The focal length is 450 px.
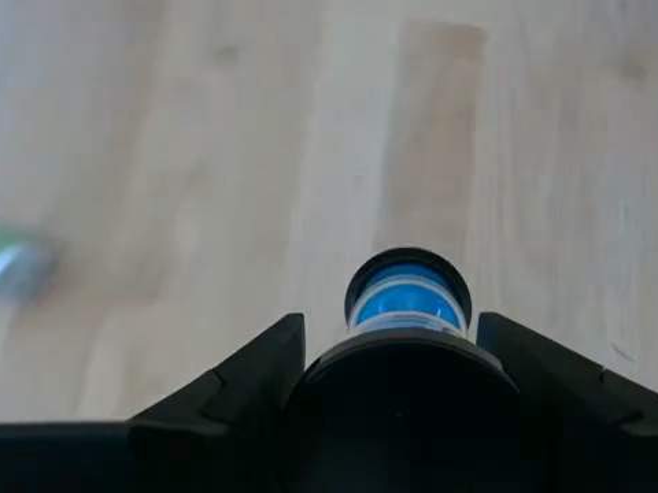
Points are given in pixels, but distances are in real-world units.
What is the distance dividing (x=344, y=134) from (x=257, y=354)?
0.626ft

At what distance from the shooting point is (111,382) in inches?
9.17

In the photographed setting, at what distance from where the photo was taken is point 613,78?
247 mm

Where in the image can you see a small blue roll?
(406,296)

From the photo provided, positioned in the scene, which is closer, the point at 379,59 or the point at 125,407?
the point at 125,407

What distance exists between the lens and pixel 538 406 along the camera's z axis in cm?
7.5

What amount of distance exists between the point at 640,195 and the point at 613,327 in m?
0.075

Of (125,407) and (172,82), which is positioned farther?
(172,82)

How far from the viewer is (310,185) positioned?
0.812ft

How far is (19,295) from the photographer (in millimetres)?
245

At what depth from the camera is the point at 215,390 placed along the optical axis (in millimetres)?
68

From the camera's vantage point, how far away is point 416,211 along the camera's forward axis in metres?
0.240

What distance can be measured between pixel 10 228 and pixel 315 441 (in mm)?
255

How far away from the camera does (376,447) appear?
2.96 inches

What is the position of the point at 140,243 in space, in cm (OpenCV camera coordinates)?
(-10.3, -0.2, 24.8)

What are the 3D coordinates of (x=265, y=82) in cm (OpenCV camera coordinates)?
(-3.7, -9.6, 26.2)
